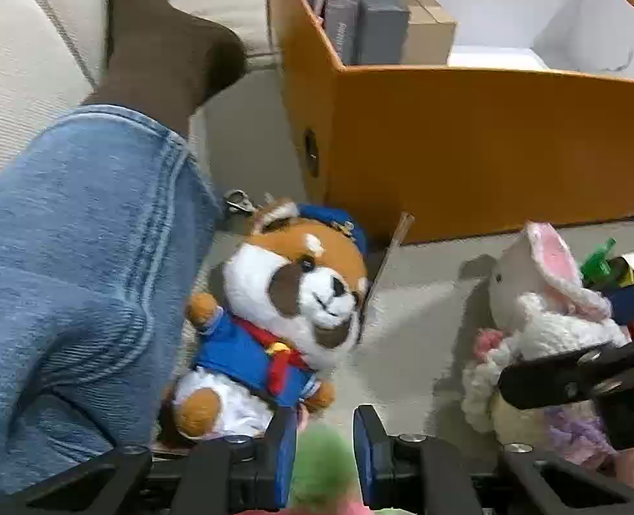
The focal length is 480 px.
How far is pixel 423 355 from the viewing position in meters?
0.251

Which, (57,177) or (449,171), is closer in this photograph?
(57,177)

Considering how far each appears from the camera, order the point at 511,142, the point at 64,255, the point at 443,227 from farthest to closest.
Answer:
the point at 443,227 > the point at 511,142 > the point at 64,255

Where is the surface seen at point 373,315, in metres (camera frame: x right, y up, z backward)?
(0.031, -0.032, -0.262)

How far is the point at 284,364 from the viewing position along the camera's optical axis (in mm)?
207

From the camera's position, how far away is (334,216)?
24.5cm

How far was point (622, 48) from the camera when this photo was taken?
1.028 feet

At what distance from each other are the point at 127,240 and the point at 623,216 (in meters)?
0.313

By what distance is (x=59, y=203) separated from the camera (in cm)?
17.1

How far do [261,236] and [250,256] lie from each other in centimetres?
1.4

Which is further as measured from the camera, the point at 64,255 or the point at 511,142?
the point at 511,142

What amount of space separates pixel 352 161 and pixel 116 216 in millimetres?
108

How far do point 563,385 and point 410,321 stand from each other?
0.399 ft

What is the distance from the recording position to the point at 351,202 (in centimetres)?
24.7

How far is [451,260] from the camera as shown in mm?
284

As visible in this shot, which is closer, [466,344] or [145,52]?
[466,344]

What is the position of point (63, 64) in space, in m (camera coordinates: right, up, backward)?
(-0.195, 0.153, -0.312)

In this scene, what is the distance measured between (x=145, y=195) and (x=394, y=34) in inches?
7.71

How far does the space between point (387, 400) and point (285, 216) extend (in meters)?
0.107

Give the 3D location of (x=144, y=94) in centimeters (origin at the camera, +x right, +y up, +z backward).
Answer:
(-11.5, 11.1, -29.3)

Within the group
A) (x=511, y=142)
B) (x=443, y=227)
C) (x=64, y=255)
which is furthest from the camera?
(x=443, y=227)

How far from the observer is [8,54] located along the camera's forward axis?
250 millimetres

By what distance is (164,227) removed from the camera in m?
0.208
